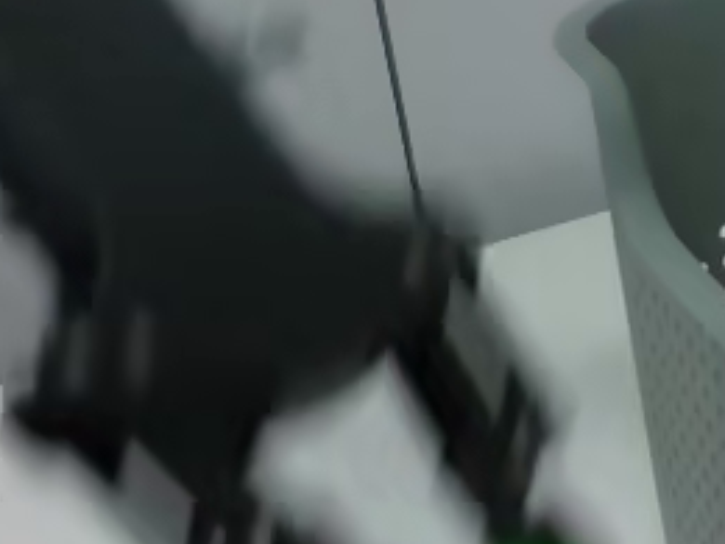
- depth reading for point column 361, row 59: 85.4 cm
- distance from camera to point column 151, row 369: 32.8 cm
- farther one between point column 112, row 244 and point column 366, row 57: Point column 366, row 57
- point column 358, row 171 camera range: 87.8 cm
